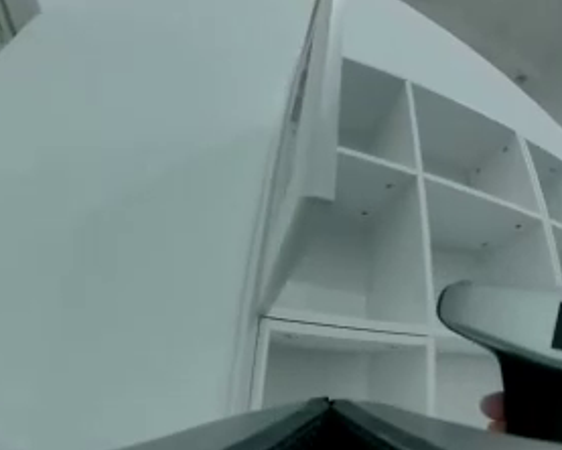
The distance from the camera to the spot at column 427, row 9 is three hundred seventy centimetres.
From the spot at column 402, row 268 to the spot at column 236, row 71 it is eighty-one centimetres.
Measured in 3D, the distance from the spot at column 305, row 290 to the spot at column 427, row 9 is four hundred ninety-six centimetres.
The distance from the spot at column 203, row 98 to the spot at column 524, row 228 is ninety-seven centimetres.
Of the spot at column 236, row 71 and the spot at column 420, row 1, the lower depth value goes to the spot at column 236, row 71.
The distance between the lens and the spot at column 402, row 268 is fifty-six centimetres.
The distance between the lens and the spot at column 203, row 98 is eighty-nine centimetres.
